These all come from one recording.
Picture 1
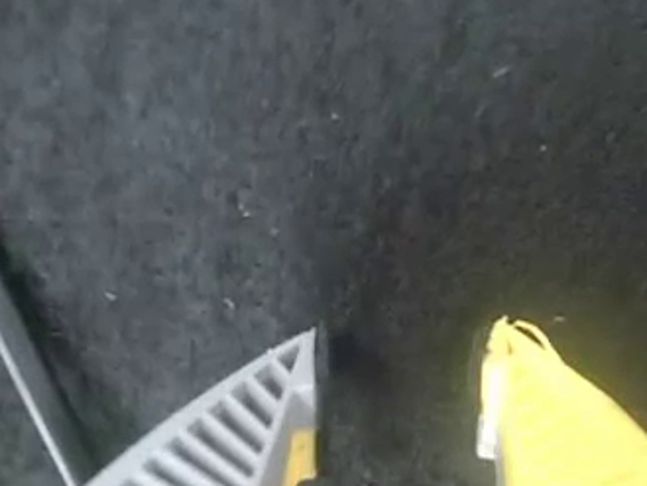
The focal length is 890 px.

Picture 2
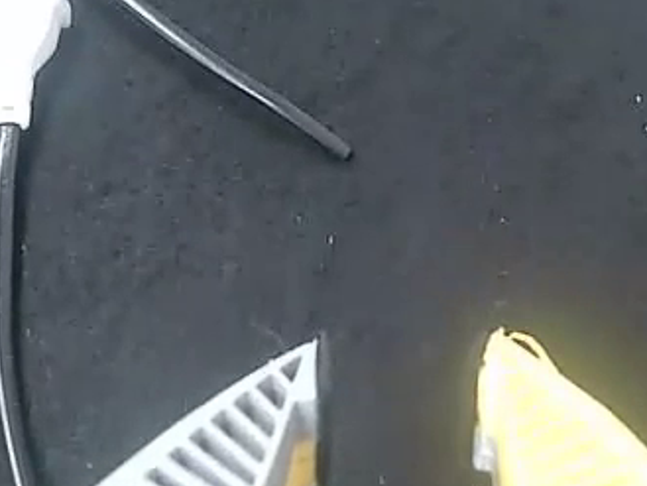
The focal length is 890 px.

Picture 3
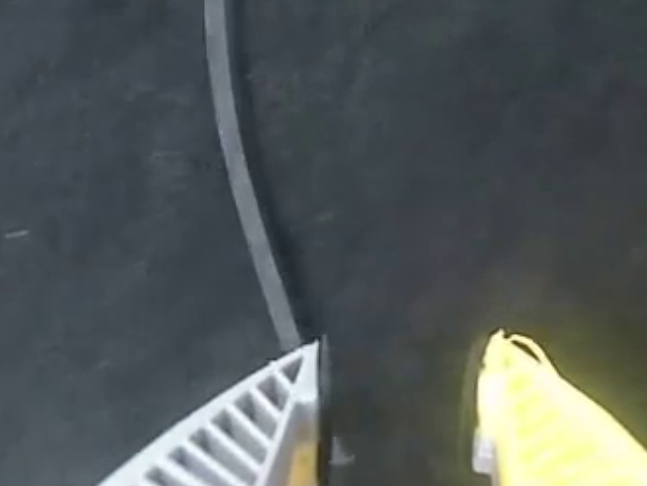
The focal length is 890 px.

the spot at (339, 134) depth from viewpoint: 17.7 cm
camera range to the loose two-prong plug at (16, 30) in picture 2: 23.3 cm
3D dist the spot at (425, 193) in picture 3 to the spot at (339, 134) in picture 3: 2.1 cm
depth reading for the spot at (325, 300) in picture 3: 17.0 cm
